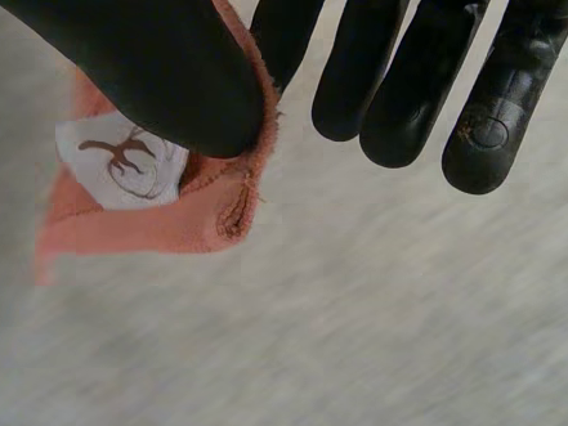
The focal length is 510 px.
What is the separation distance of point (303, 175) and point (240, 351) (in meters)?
0.21

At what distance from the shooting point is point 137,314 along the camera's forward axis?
0.58 m

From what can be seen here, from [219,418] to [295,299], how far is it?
158 millimetres

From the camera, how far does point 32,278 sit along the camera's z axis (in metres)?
0.57

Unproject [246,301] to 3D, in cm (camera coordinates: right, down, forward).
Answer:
(-4.1, 10.0, 58.7)

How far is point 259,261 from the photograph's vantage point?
0.59 meters

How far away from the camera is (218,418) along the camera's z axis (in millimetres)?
592

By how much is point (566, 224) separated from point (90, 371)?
579mm

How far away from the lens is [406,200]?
592 millimetres

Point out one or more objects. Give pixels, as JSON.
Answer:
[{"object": "white label", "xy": [119, 164]}]

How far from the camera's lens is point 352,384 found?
0.60 meters

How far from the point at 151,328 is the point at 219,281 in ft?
0.30

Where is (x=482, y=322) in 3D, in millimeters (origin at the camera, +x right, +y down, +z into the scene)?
(239, 132, 606)

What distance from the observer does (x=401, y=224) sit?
59.3 cm

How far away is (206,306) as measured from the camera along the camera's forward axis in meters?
0.58
